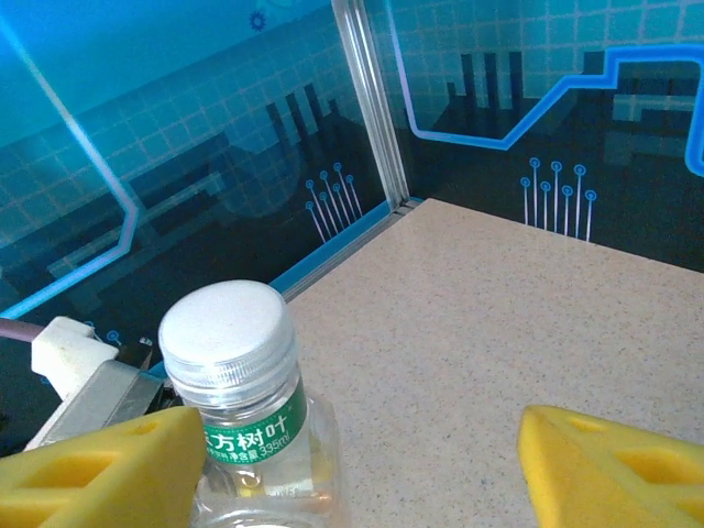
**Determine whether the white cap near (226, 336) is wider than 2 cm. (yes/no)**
Yes.

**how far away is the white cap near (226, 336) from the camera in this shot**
12.4 cm.

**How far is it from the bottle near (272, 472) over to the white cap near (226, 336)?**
5.2 cm.

